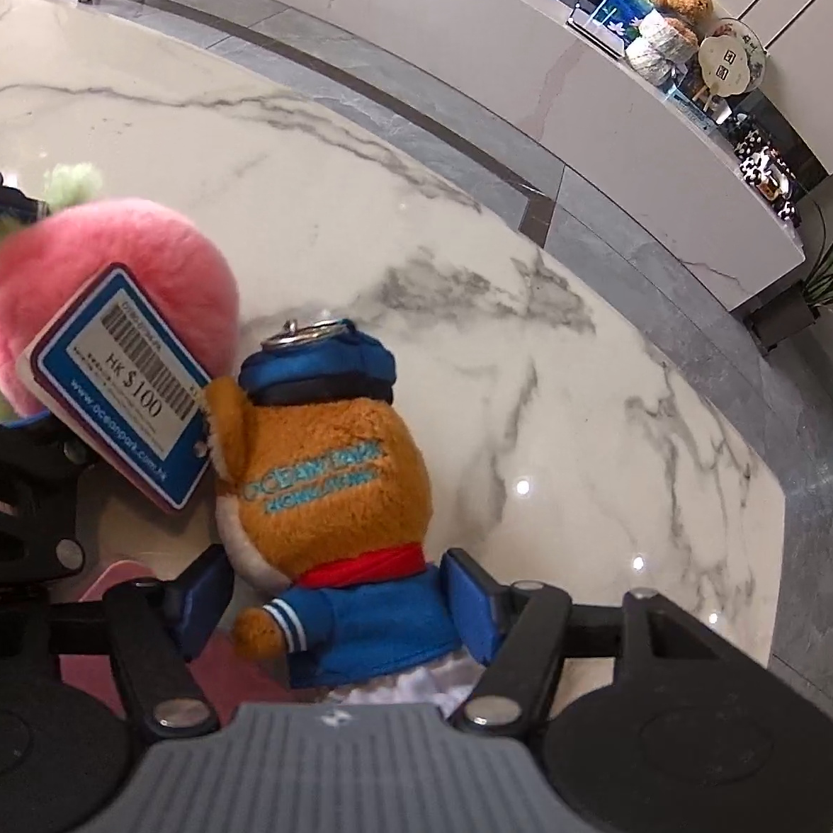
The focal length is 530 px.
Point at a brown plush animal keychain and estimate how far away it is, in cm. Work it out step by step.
Pixel: (321, 472)
Endpoints: (229, 556), (431, 501)
Apparent size = √((431 − 229)² + (556 − 501)²) = 209 px
True size ≈ 5.5 cm
Depth = focal length × true size ÷ apparent size = 530 × 5.5 ÷ 209 = 13.9 cm
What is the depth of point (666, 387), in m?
0.28
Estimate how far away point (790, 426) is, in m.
1.10
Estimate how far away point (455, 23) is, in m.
0.90
